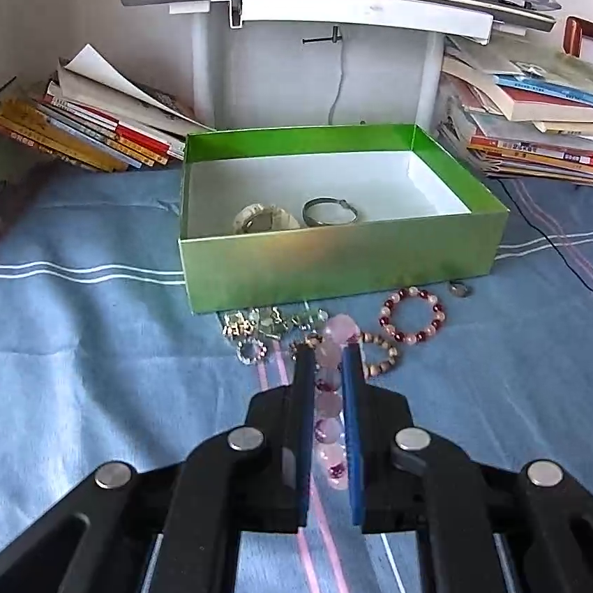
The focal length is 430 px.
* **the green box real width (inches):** 12
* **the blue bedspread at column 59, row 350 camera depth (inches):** 11
